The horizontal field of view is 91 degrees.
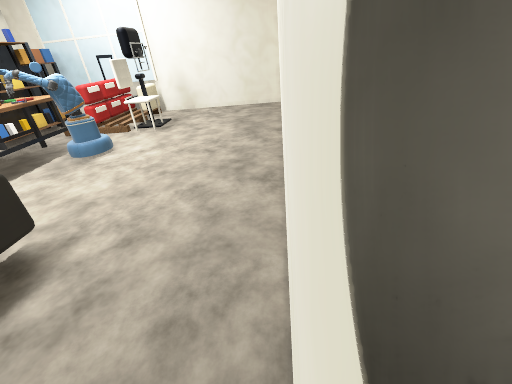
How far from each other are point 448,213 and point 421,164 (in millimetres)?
46

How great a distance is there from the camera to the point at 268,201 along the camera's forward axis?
2.103 metres

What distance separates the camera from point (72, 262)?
1664 millimetres

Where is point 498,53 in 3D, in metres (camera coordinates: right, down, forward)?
(0.116, -0.066, 0.121)

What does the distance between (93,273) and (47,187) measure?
1840 mm

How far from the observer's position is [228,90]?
5.800 meters

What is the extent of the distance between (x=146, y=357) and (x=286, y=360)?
23.52 inches

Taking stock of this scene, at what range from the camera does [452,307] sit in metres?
0.163

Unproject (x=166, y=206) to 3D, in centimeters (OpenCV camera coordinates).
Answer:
(-76.9, 12.5, 218.2)

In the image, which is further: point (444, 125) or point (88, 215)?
point (88, 215)

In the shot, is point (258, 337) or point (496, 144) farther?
point (258, 337)

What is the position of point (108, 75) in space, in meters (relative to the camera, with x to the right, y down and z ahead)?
(-3.363, -2.656, 5.787)

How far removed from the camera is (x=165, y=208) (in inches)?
84.82

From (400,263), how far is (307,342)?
212 mm

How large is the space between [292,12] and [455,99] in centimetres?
13.7

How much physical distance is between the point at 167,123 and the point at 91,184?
254.0 cm

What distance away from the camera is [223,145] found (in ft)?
11.378

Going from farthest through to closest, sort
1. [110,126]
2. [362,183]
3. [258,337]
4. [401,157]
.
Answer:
[110,126] > [258,337] > [362,183] > [401,157]

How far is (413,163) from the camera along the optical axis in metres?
0.205

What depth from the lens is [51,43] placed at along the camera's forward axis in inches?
218.39

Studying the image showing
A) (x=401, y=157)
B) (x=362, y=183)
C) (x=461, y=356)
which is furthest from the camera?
(x=362, y=183)

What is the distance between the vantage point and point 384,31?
9.85 inches

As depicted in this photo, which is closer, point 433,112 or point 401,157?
point 433,112
